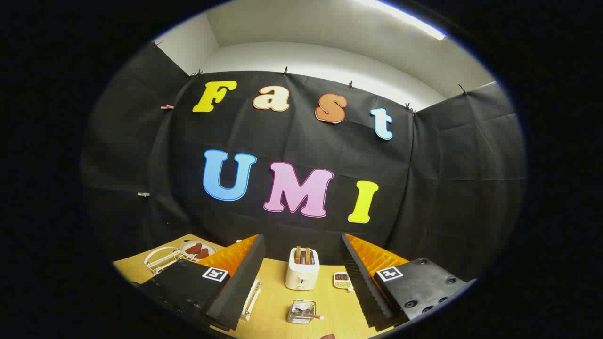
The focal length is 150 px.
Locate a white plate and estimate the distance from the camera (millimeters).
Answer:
(198, 249), 554 millimeters

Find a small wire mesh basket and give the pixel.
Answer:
[300, 311]

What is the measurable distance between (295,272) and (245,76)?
130.8 centimetres

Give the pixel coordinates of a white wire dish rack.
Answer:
(161, 260)

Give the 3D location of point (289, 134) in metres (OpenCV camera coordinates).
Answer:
(-0.088, -0.261, 0.830)

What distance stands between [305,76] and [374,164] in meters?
0.823

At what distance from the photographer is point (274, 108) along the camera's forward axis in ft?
2.716

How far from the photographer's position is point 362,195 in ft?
2.832

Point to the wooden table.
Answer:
[275, 325]

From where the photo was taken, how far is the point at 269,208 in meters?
0.794

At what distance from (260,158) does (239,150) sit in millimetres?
136

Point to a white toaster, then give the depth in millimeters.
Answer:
(302, 269), 460 millimeters

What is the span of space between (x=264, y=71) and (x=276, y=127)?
1.823 ft

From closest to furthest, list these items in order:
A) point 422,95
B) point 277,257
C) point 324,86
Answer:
1. point 277,257
2. point 324,86
3. point 422,95

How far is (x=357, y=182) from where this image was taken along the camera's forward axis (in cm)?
86.2

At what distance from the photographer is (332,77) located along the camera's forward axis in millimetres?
906

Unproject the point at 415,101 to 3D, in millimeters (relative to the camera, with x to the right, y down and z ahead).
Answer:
(1001, -774, 981)

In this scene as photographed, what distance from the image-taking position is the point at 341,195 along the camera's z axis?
84.7cm

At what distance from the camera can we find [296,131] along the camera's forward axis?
2.741ft

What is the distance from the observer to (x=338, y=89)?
88.6cm

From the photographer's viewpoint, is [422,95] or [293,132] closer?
[293,132]

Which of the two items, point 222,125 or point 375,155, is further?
point 375,155
